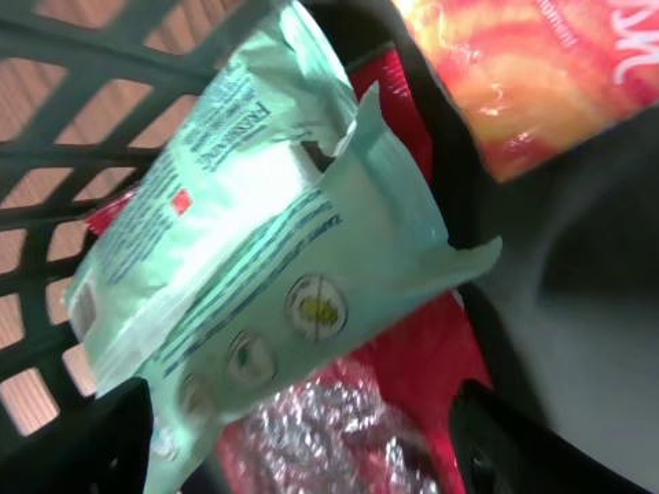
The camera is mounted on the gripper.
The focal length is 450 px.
<question>So if I just push forward from here, do I pass within 2 centimeters of the packet seen at (231, 172)?</question>
<answer>no</answer>
<question>What forward advance puts the fingertips level with the packet seen at (231, 172) in centimetres? Digits only.</question>
<answer>2.4</answer>
